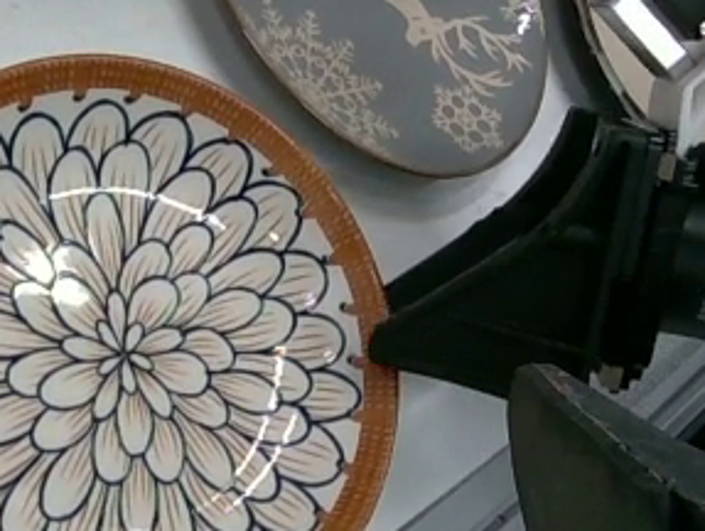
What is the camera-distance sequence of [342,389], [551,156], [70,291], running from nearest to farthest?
1. [70,291]
2. [342,389]
3. [551,156]

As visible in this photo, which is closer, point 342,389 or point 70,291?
point 70,291

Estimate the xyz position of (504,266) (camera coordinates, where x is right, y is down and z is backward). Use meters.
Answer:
(0.053, 0.000, -0.344)

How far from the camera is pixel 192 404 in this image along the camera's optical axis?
1.170ft

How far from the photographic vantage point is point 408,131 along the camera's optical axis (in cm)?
45.4

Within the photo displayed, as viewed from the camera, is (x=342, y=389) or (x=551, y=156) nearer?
(x=342, y=389)

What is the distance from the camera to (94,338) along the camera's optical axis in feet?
1.117

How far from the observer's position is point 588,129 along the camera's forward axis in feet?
1.339

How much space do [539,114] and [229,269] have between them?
0.776ft

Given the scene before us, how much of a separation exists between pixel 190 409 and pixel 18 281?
0.078 meters

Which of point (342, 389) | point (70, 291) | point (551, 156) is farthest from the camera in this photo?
point (551, 156)

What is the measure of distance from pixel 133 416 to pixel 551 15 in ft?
1.199

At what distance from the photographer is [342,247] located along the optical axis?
1.264 ft

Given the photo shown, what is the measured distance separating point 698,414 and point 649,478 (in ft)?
1.616

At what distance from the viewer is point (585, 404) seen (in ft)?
0.400

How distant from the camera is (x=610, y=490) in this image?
0.106m

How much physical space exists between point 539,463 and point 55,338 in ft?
0.773

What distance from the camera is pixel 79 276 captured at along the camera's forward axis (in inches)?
13.54

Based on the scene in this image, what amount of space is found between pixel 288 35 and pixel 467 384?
0.175 metres

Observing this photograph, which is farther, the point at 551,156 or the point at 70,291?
the point at 551,156

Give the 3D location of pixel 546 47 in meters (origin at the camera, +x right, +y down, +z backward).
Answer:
(0.103, -0.116, -0.526)

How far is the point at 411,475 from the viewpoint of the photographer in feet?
1.367

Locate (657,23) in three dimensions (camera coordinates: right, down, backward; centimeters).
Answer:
(10.6, -8.4, -34.5)
